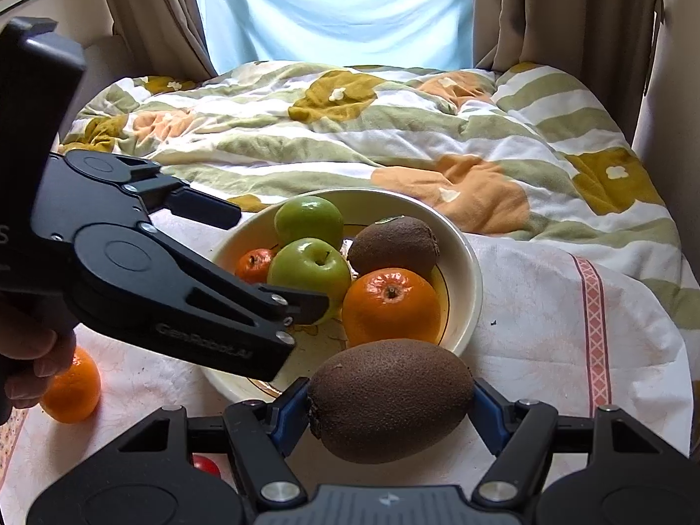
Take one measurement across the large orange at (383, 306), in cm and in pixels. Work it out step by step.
Actual size: about 5.6 cm
Endpoints: (342, 308), (439, 304)
Size in the image = sqrt((439 - 342)^2 + (308 - 304)^2) = 97 px
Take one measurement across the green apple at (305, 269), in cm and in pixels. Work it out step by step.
Actual size: about 5.1 cm
Endpoints: (281, 249), (342, 300)
Size in the image = sqrt((342 - 281)^2 + (300 - 249)^2) = 80 px
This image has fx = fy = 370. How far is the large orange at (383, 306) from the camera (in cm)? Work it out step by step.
Depth = focal length * actual size / size in the image = 370 * 5.6 / 97 = 21.4 cm
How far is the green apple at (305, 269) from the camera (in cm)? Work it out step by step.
Depth = focal length * actual size / size in the image = 370 * 5.1 / 80 = 23.6 cm
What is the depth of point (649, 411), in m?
0.190
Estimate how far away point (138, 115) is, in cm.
90.5
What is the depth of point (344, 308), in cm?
22.3
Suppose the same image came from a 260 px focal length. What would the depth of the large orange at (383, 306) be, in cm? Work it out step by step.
Depth = focal length * actual size / size in the image = 260 * 5.6 / 97 = 15.0 cm
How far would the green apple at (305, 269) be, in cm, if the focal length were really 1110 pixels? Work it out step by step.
Depth = focal length * actual size / size in the image = 1110 * 5.1 / 80 = 70.8 cm
